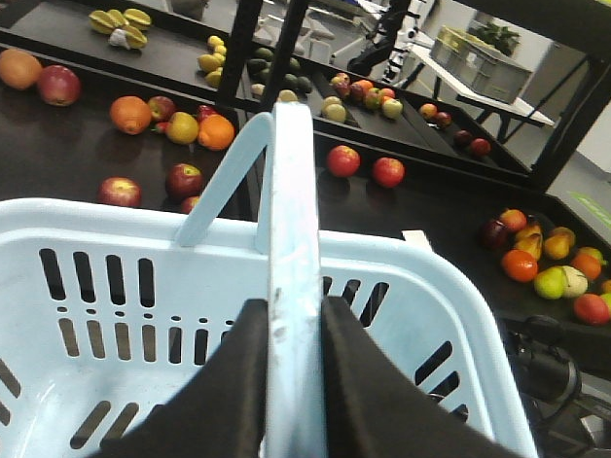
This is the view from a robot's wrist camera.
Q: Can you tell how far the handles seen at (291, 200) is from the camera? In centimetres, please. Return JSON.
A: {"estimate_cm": 14.4}
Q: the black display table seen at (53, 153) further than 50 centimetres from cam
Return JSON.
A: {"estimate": true}
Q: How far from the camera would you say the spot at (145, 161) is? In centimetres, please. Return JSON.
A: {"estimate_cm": 108.5}
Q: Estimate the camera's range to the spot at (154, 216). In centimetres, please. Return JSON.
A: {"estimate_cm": 24.9}
